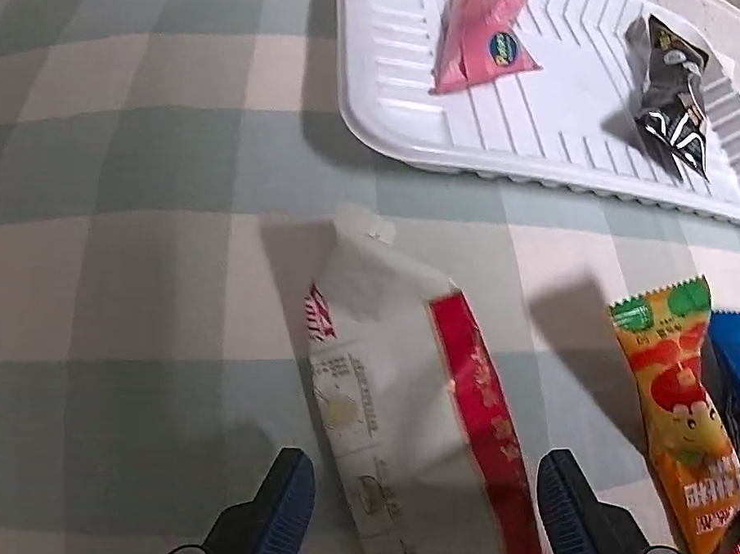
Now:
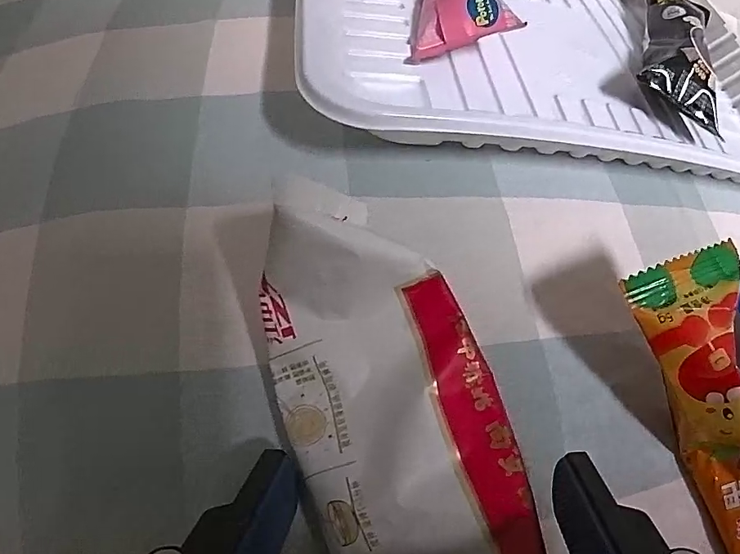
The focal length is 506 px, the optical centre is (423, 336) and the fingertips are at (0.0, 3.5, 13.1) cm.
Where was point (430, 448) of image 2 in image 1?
[446, 436]
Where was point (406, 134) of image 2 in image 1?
[431, 165]
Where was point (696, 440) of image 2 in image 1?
[663, 445]
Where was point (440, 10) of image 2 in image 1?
[464, 46]
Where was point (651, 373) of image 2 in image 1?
[627, 386]
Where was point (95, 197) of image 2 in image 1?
[145, 196]
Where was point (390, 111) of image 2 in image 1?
[419, 145]
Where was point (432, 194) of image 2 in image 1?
[449, 218]
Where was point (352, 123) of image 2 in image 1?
[386, 152]
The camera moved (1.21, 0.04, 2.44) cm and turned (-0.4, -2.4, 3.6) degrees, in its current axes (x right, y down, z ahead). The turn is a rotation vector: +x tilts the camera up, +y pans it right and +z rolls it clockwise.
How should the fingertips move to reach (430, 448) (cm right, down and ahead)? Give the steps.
Match in image 1: (446, 436)
Lens distortion: small
Corrected for the turn = (446, 436) rotated by (0.4, 2.4, -3.6) degrees = (473, 430)
Shift in x = 473 - 430 = 43 px
Pixels from centre = 473 - 423 = 50 px
Depth = (focal length * move right - pixels from centre * move ahead) / shift = (506 * 1.21 - 50 * 2.44) / 43 = (612.26 - 122) / 43 = 490.26 / 43 = 11.4 cm
Right of the camera = (x - centre x) * depth / focal length = (430 - 423) * 11.4 / 506 = 0.2 cm
Down from the camera = (y - centre y) * depth / focal length = (448 - 336) * 11.4 / 506 = 2.5 cm
Offset = (right, down, depth) - fingertips = (0.2, 2.5, 11.4) - (0.0, 3.5, 13.1) = (0.2, -1.0, -1.7) cm
Between the fingers? maybe
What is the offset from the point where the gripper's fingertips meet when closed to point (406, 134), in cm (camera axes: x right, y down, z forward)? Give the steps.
Match in image 1: (431, 165)
Lens distortion: small
Corrected for the turn = (431, 165) rotated by (0.4, 2.4, -3.6) degrees = (441, 160)
Shift in x = 441 - 406 = 35 px
Pixels from centre = 441 - 423 = 18 px
Depth = (focal length * move right - pixels from centre * move ahead) / shift = (506 * 1.21 - 18 * 2.44) / 35 = (612.26 - 43.92) / 35 = 568.34 / 35 = 16.2 cm
Right of the camera ≈ -0.6 cm
Down from the camera ≈ -6.9 cm
Offset = (right, down, depth) - fingertips = (-0.6, -6.9, 16.2) - (0.0, 3.5, 13.1) = (-0.6, -10.4, 3.1) cm
Between the fingers? no
